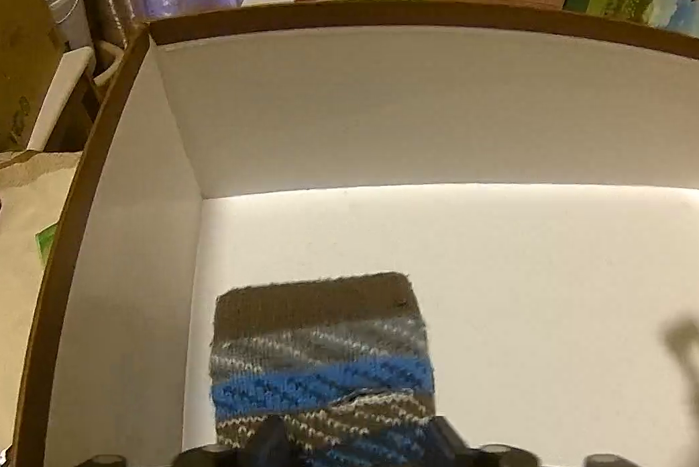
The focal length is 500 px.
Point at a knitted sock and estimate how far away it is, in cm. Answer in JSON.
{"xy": [334, 355], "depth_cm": 19.7}
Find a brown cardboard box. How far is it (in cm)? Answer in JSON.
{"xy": [2, 44], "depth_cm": 65.2}
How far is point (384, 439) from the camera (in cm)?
18.2
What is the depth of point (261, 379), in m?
0.19
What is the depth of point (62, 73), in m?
0.88
